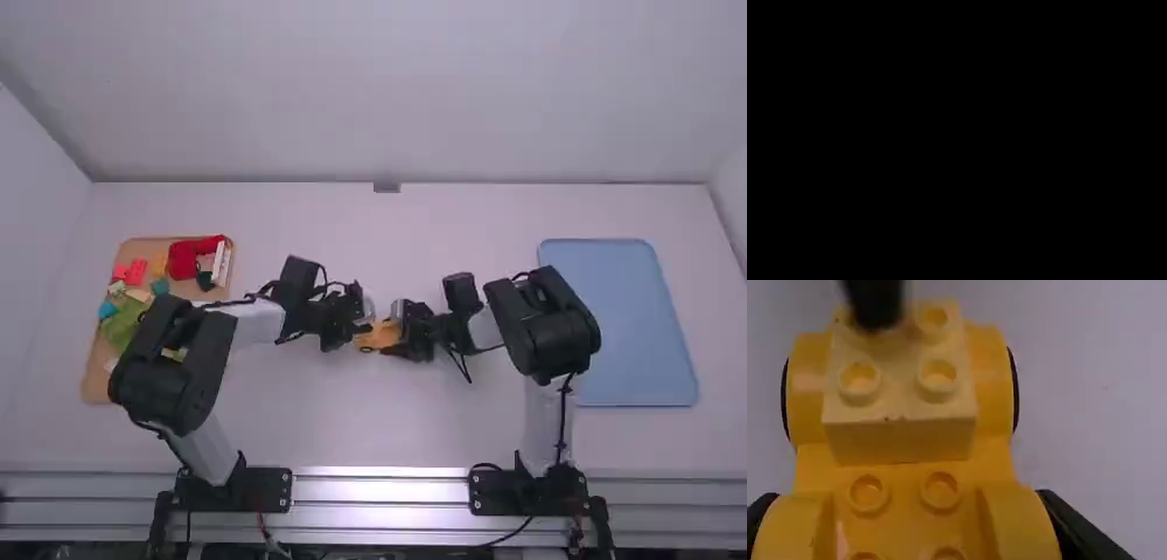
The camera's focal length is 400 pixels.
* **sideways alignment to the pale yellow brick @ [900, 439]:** Left by 0.003 m
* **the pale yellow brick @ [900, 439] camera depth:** 0.080 m
